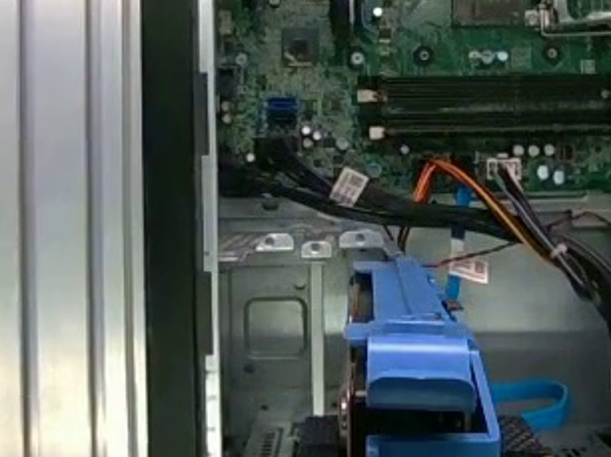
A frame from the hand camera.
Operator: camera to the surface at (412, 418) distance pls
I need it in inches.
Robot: The surface at (412, 418) appears at a camera distance of 5.0 inches.
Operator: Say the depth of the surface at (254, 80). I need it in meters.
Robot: From where the picture was taken, the surface at (254, 80) is about 0.454 meters away.
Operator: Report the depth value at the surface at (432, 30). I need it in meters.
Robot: The surface at (432, 30) sits 0.450 meters from the camera.
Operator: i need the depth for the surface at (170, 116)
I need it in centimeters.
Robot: Seen from the camera, the surface at (170, 116) lies at a depth of 30.0 centimeters.
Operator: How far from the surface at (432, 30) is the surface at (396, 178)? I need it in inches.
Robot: The real-world distance between the surface at (396, 178) and the surface at (432, 30) is approximately 3.5 inches.
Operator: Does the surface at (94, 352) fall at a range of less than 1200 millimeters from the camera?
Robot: Yes
